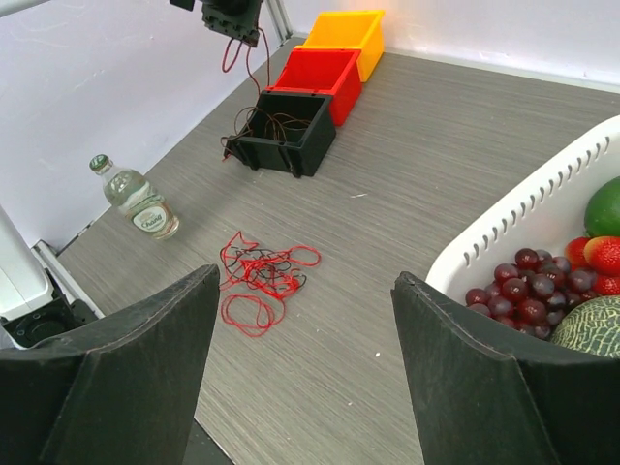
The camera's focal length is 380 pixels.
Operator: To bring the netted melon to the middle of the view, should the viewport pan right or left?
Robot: Right
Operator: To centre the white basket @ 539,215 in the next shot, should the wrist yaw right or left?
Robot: Right
